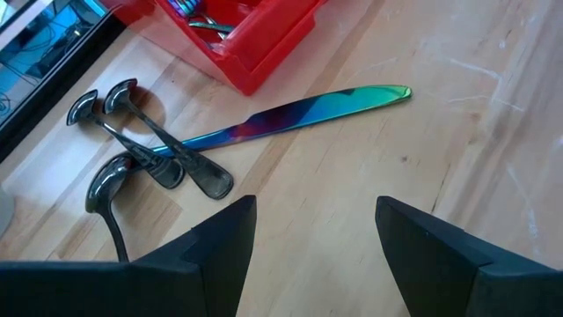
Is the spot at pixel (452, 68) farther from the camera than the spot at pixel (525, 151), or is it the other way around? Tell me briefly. The spot at pixel (452, 68) sits farther back.
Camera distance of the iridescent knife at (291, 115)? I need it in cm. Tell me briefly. The camera is 19.0cm from the iridescent knife at (291, 115).
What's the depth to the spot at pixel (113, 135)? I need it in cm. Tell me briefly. About 24.6cm from the camera.
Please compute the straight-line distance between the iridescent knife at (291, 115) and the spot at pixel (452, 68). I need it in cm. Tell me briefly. That's roughly 10.0cm.
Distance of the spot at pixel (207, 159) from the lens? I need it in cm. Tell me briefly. Roughly 19.6cm from the viewpoint.
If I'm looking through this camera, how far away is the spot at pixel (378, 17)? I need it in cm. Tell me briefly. 20.8cm.
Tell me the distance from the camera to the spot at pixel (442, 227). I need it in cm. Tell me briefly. It's 7.3cm away.
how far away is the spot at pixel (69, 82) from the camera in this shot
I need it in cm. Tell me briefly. About 33.9cm.
